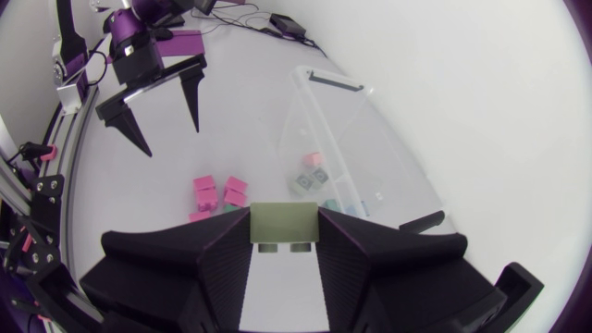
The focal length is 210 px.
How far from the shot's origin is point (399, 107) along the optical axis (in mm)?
653

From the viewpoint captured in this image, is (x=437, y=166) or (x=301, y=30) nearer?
(x=437, y=166)

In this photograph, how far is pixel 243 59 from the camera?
0.635 m

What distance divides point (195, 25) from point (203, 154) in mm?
728

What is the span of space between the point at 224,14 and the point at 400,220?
1.218m

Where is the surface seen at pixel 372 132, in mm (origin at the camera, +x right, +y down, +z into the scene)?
(163, -45, 382)

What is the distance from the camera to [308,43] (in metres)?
0.951

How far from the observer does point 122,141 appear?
31.3 centimetres

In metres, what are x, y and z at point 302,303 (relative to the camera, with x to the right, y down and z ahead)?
(0.021, 0.219, 0.256)

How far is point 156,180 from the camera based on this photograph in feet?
0.982

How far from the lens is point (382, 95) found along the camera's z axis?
2.311ft

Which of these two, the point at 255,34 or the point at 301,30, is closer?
the point at 255,34

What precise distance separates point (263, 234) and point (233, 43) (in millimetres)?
798

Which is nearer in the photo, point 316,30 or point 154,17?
point 154,17

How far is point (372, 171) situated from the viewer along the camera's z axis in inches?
15.79

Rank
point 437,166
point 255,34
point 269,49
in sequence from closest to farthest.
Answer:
point 437,166, point 269,49, point 255,34

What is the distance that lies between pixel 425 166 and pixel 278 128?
497 millimetres

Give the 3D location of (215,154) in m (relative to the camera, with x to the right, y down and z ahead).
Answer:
(-0.135, -0.004, 0.375)

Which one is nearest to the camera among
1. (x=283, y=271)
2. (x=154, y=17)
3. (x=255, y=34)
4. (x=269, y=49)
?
(x=154, y=17)

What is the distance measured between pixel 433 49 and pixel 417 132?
0.944 ft

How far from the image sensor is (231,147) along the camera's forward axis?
15.64 inches

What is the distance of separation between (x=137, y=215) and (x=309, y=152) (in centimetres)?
28.1

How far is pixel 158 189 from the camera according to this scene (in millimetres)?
292
